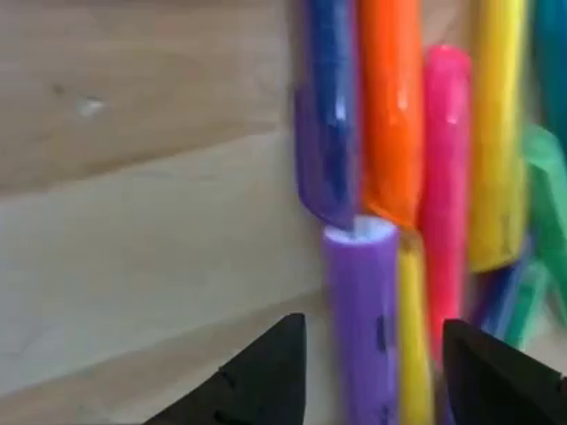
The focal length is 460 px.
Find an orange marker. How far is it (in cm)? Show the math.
Position in the image: (389, 132)
Opposite edges: (363, 115), (422, 113)
Size in the image = sqrt((422 - 363)^2 + (115 - 113)^2) = 59 px
Real size: about 1.4 cm
Distance from the camera = focal length * real size / size in the image = 460 * 1.4 / 59 = 10.9 cm
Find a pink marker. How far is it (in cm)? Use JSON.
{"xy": [445, 75], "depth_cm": 10.4}
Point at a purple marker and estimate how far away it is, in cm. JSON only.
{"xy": [360, 251], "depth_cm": 10.7}
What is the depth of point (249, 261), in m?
0.114
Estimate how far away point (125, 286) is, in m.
0.107
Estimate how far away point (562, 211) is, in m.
0.126
